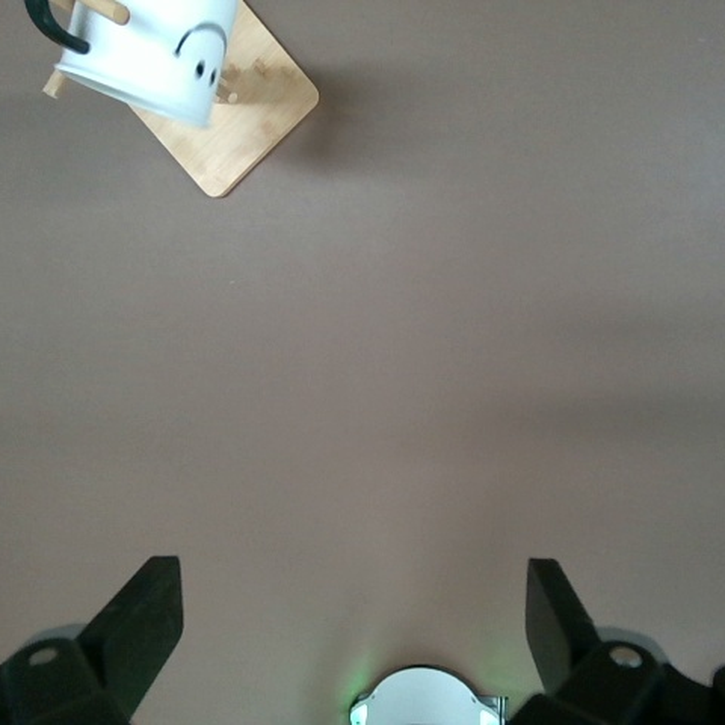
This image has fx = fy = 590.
Q1. Give the vertical distance between the gripper's pointing direction and the cup in the hand-mounted camera view. Answer in a sentence.
A1. Move 0.227 metres up.

Q2. Along the tool's pointing axis, how far past the tip is the cup? Tell me briefly.
A2. Something like 0.199 metres.

Q3. Does the cup appear on the left or right relative to the tool tip? Tell me briefly.
A3. Left for the cup.

